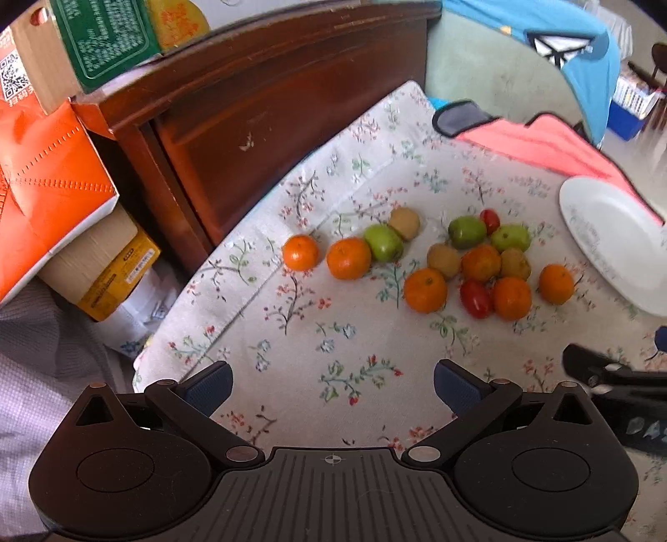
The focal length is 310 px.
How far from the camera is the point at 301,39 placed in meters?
0.193

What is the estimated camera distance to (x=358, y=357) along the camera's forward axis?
0.693 ft

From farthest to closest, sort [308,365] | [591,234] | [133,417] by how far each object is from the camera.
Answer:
[591,234] > [308,365] > [133,417]

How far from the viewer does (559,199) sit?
0.873 ft

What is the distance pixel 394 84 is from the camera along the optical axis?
1.197 ft

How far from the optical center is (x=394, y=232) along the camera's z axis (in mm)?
242

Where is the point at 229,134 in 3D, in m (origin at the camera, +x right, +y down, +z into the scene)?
(-0.084, -0.123, 0.218)

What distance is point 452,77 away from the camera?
16.29 inches

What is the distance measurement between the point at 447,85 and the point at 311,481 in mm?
579

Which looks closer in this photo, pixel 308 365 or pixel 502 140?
pixel 308 365

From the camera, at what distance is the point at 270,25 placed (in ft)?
0.537

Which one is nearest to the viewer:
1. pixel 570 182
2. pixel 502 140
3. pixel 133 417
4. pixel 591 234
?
pixel 133 417

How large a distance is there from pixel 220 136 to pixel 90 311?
0.906 ft

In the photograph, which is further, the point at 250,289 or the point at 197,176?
the point at 250,289

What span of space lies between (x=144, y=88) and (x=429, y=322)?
9.78 inches

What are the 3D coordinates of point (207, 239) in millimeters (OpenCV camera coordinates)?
(-117, -45, 269)

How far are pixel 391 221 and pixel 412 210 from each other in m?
0.022

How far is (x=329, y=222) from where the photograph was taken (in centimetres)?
28.6

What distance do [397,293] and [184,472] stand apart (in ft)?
0.671

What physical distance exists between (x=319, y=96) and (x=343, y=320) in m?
0.222

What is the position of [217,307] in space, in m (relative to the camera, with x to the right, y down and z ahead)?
(-0.093, 0.015, 0.235)

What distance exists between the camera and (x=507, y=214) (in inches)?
10.68

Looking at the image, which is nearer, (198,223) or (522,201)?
(198,223)
